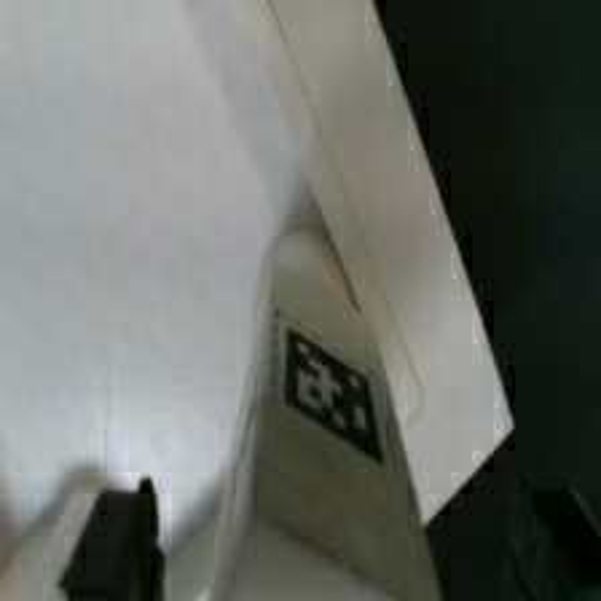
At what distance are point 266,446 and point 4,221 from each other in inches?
4.75

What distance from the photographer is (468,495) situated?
6.49 inches

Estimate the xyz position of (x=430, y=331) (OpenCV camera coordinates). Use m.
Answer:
(0.036, 0.006, 0.121)

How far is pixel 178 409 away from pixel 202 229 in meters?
0.04

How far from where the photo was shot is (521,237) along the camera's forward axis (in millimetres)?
146

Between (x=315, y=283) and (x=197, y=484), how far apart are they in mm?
73

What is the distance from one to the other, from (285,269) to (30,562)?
0.12 metres

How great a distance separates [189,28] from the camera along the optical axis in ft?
0.42

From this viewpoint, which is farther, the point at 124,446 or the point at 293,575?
the point at 124,446

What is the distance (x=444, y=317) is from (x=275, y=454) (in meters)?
0.07

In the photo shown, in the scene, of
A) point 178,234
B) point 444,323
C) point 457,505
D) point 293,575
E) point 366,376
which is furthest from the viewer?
point 457,505

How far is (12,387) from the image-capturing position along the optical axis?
15.0cm

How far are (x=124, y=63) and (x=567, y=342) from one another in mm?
160

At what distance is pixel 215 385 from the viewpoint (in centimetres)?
15.2

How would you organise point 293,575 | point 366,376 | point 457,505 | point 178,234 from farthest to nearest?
point 457,505, point 178,234, point 366,376, point 293,575

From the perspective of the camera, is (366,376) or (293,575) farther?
(366,376)

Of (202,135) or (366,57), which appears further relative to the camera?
(202,135)

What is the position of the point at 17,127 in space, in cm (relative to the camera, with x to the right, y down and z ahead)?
(-9.1, -3.0, 13.4)

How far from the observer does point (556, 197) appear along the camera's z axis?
0.472 feet

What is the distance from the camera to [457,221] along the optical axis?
0.474 ft

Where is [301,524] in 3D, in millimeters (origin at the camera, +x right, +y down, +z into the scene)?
(0, 18, 60)

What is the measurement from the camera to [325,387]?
0.09 m

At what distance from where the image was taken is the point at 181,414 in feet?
0.50
